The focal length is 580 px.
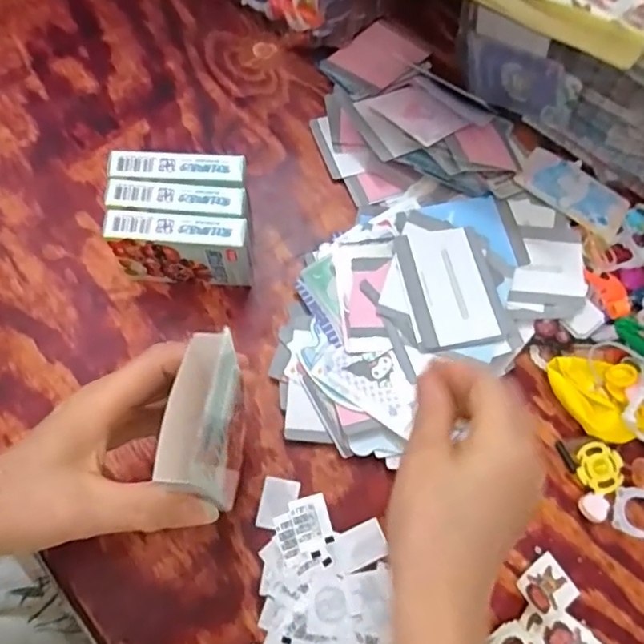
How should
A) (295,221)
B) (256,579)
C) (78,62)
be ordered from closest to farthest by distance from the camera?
1. (256,579)
2. (295,221)
3. (78,62)

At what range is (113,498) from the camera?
26.4 cm

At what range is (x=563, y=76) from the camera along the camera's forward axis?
0.428 metres

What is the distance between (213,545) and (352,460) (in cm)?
10.4

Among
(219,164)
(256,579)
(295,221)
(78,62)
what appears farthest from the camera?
(78,62)

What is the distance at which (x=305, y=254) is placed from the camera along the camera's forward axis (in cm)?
44.7

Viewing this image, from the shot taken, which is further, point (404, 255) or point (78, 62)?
point (78, 62)

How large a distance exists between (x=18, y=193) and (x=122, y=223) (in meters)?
0.150

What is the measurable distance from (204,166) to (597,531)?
357 mm

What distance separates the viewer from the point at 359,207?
0.466m

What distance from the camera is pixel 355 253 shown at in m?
0.429

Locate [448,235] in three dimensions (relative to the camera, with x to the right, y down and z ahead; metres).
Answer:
(0.094, -0.064, 0.433)

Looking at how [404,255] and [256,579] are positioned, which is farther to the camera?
[404,255]

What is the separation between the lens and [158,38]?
1.745 feet

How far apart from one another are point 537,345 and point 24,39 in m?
0.509

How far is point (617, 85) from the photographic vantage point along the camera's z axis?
406 mm

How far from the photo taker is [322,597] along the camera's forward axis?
0.358 m

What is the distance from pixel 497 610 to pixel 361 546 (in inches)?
3.57

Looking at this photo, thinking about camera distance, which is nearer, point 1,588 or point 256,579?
point 256,579

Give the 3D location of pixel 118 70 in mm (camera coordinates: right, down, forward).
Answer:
(-178, -220, 511)

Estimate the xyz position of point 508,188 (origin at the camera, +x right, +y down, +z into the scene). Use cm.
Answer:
(14.4, -10.3, 45.0)

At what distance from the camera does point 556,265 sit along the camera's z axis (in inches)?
16.92

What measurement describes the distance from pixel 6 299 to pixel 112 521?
23.3 cm
